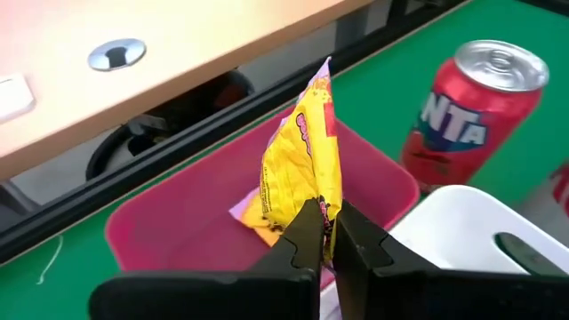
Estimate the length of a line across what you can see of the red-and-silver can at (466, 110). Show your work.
Physical span ~ 6.3 cm
Edge pixels: (434, 81), (501, 143)
Span in pixels = sqrt((501 - 434)**2 + (143 - 81)**2) = 91 px
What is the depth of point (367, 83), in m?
0.371
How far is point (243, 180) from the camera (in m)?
0.255
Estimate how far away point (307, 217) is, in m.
0.086
